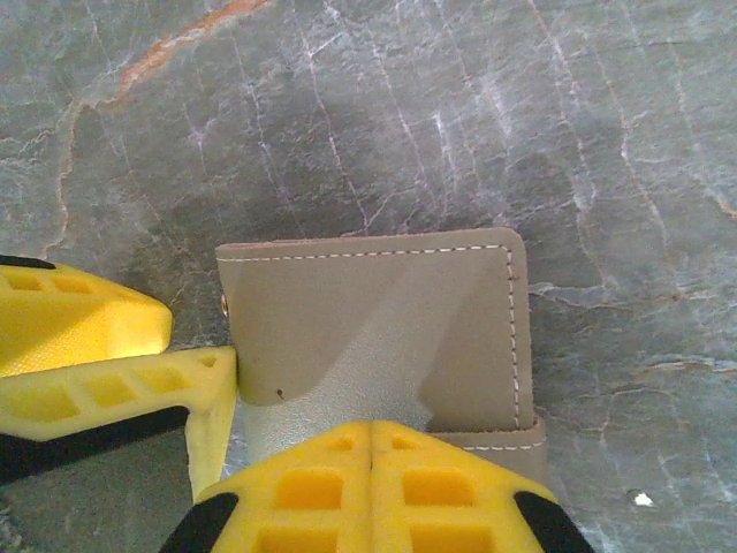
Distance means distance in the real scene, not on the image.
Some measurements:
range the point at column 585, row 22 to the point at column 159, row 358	4.6 inches.
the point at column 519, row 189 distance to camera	4.0 inches.
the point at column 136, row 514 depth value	3.4 inches.
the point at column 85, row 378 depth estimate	3.5 inches.
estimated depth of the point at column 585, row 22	3.5 inches.
